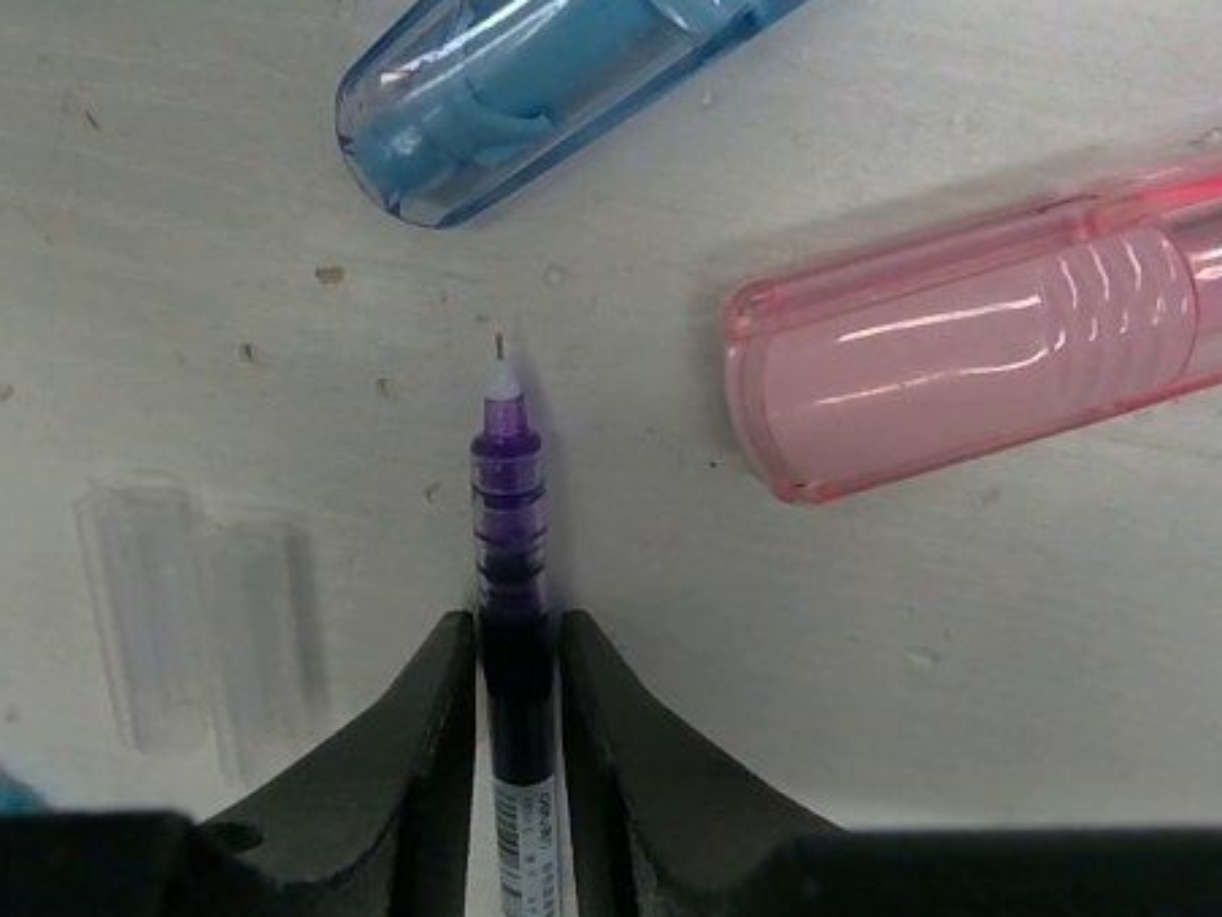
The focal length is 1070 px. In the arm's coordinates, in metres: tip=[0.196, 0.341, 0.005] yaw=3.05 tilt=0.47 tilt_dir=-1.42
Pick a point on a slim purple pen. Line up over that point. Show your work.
Slim purple pen: pixel (504, 450)
Spot straight below the gripper: (519, 615)
Offset right in the picture ~ 0.000 m
Offset up in the picture ~ 0.027 m
Picture right, in the arm's axes = (cos(yaw), sin(yaw)) = (cos(3.05), sin(3.05)) = (-0.996, 0.091)
Picture up, in the arm's axes = (-sin(yaw), cos(yaw)) = (-0.091, -0.996)
Move = offset right * picture right + offset up * picture up = 0.000 * (-0.996, 0.091) + 0.027 * (-0.091, -0.996) = (-0.002, -0.027) m
New position = tip + move = (0.196, 0.341) + (-0.002, -0.027) = (0.194, 0.314) m
Length of the move = sqrt((-0.002)**2 + (-0.027)**2) = 0.027 m
Lined up to begin with (within 0.02 m)? 0.027 >= 0.02, so no
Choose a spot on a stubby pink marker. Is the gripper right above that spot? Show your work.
Stubby pink marker: pixel (915, 355)
Spot straight below the gripper: (519, 615)
Offset right in the picture ~ 0.045 m
Offset up in the picture ~ 0.043 m
Picture right, in the arm's axes = (cos(yaw), sin(yaw)) = (cos(3.05), sin(3.05)) = (-0.996, 0.091)
Picture up, in the arm's axes = (-sin(yaw), cos(yaw)) = (-0.091, -0.996)
Move = offset right * picture right + offset up * picture up = 0.045 * (-0.996, 0.091) + 0.043 * (-0.091, -0.996) = (-0.049, -0.039) m
New position = tip + move = (0.196, 0.341) + (-0.049, -0.039) = (0.147, 0.302) m
Length of the move = sqrt((-0.049)**2 + (-0.039)**2) = 0.063 m
Lined up (within 0.02 m)? 0.063 >= 0.02, so no
